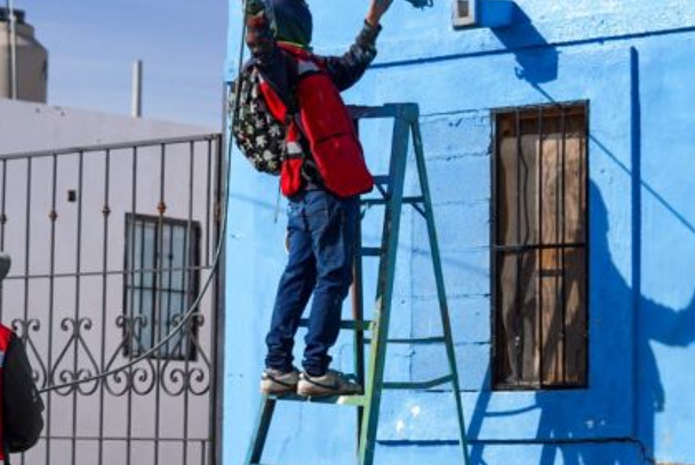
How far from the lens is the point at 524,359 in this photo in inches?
304

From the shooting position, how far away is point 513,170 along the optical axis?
7843 millimetres

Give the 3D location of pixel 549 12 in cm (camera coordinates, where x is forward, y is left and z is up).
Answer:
(769, -94, 103)

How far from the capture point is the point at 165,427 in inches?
587

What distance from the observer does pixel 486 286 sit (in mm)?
7763

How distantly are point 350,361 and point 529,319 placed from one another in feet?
2.96

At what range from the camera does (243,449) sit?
27.3ft

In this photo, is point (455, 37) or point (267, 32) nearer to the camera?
point (267, 32)

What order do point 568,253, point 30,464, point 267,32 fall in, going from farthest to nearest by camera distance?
1. point 30,464
2. point 568,253
3. point 267,32

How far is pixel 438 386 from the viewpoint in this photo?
7.73 meters

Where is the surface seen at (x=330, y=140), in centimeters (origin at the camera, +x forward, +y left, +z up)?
(664, 7, 37)

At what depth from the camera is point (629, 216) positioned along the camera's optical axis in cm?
738

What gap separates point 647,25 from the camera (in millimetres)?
7425

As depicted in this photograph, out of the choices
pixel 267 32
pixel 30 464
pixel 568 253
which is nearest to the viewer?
pixel 267 32

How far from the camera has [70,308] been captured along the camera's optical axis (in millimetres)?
14343

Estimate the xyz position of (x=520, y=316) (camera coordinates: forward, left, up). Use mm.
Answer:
(7760, -817, -397)

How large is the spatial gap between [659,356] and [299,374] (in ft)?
5.46

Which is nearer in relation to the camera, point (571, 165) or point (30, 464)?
point (571, 165)

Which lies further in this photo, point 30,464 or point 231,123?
point 30,464

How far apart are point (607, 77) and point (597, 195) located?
0.54 meters

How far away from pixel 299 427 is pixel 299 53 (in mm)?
2222

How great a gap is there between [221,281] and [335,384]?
299cm

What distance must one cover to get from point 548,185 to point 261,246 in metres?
1.56
